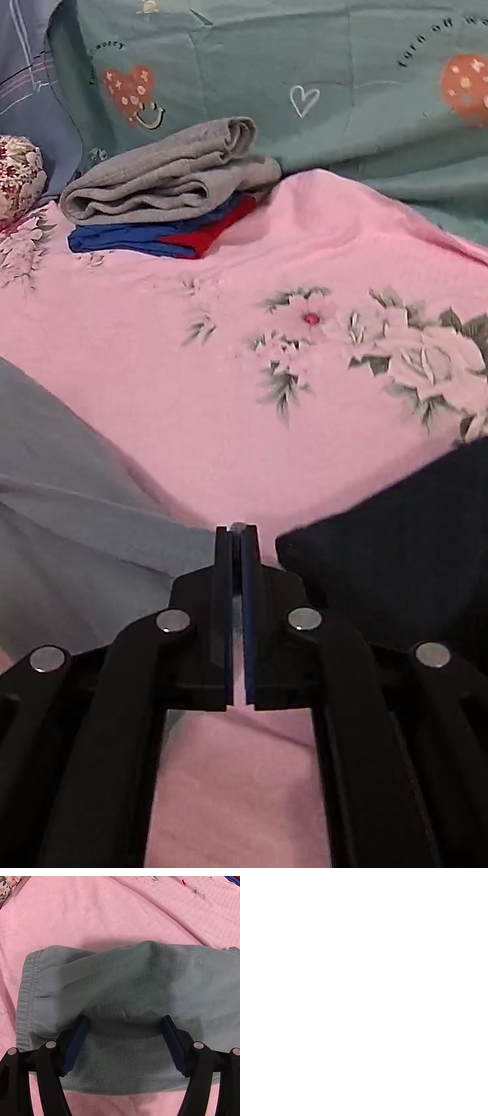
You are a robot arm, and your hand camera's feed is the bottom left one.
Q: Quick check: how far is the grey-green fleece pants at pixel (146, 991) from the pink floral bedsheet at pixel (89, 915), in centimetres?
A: approximately 11.1 cm
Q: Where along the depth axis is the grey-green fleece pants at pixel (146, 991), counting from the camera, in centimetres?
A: approximately 11.7 cm
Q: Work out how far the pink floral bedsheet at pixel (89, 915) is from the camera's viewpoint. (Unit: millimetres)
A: approximately 144 mm
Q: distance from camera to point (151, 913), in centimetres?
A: approximately 14.9 cm
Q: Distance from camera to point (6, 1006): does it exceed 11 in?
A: no
